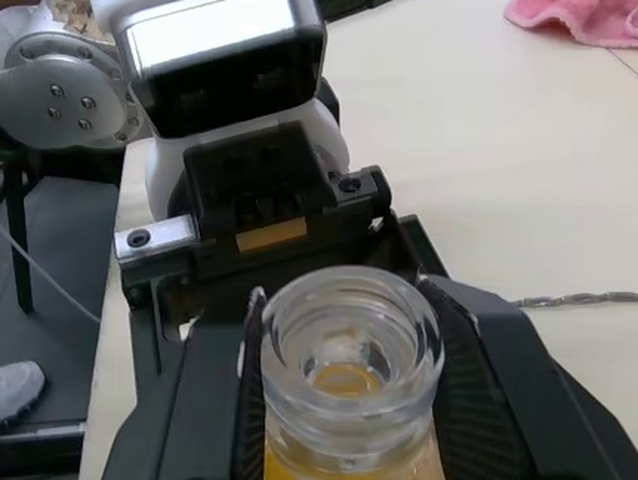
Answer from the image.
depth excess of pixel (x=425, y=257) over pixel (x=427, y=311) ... 58mm
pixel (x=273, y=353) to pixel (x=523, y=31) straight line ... 538mm
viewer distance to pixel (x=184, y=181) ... 151mm
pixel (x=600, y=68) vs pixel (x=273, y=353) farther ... pixel (x=600, y=68)
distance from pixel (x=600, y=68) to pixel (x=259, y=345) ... 491mm
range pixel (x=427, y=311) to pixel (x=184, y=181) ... 86mm
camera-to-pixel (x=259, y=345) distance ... 84mm
